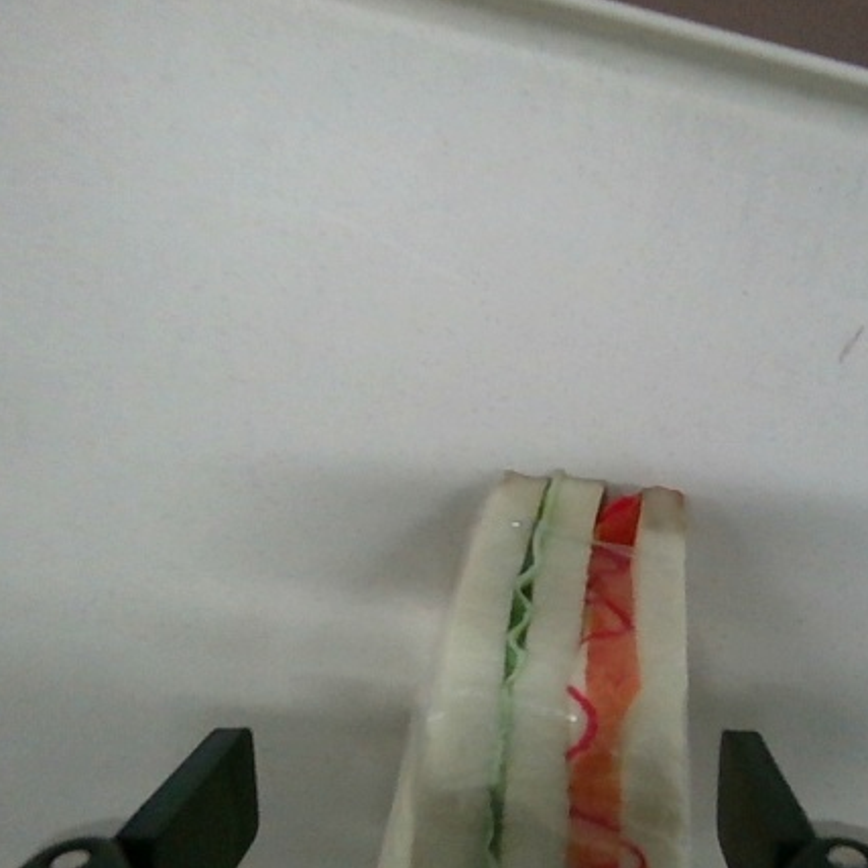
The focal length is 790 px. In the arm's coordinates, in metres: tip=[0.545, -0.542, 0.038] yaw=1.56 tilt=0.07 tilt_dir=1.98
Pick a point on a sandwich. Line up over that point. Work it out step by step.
Sandwich: pixel (555, 706)
Where the gripper would land: (493, 743)
Offset right in the image ~ 0.011 m
Offset up in the image ~ 0.024 m
Image right, in the arm's axes = (cos(yaw), sin(yaw)) = (cos(1.56), sin(1.56)) = (0.011, 1.000)
Image up, in the arm's axes = (-sin(yaw), cos(yaw)) = (-1.000, 0.011)
Move = offset right * image right + offset up * image up = 0.011 * (0.011, 1.000) + 0.024 * (-1.000, 0.011) = (-0.024, 0.011) m
New position = tip + move = (0.545, -0.542) + (-0.024, 0.011) = (0.521, -0.531) m
Length of the move = sqrt((-0.024)**2 + 0.011**2) = 0.026 m
Lined up already (within 0.02 m)? 0.026 >= 0.02, so no
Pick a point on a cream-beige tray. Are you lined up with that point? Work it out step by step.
Cream-beige tray: pixel (303, 299)
Where the gripper would land: (493, 743)
Offset right in the image ~ -0.041 m
Offset up in the image ~ 0.094 m
Image right, in the arm's axes = (cos(yaw), sin(yaw)) = (cos(1.56), sin(1.56)) = (0.011, 1.000)
Image up, in the arm's axes = (-sin(yaw), cos(yaw)) = (-1.000, 0.011)
Move = offset right * image right + offset up * image up = -0.041 * (0.011, 1.000) + 0.094 * (-1.000, 0.011) = (-0.094, -0.040) m
New position = tip + move = (0.545, -0.542) + (-0.094, -0.040) = (0.451, -0.582) m
Length of the move = sqrt((-0.094)**2 + (-0.040)**2) = 0.102 m
Lined up (within 0.02 m)? 0.102 >= 0.02, so no
